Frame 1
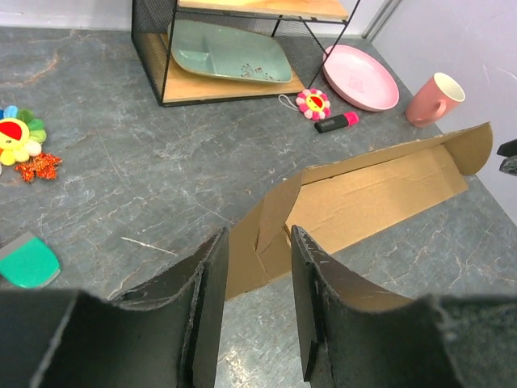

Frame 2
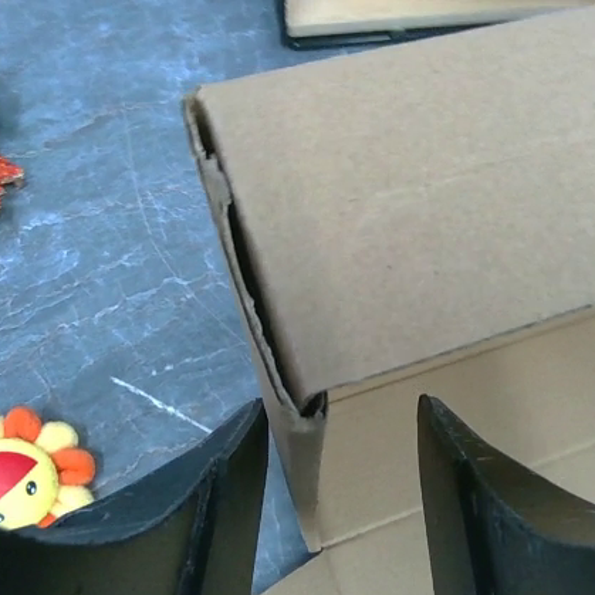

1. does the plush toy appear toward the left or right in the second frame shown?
left
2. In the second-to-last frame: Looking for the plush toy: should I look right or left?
left
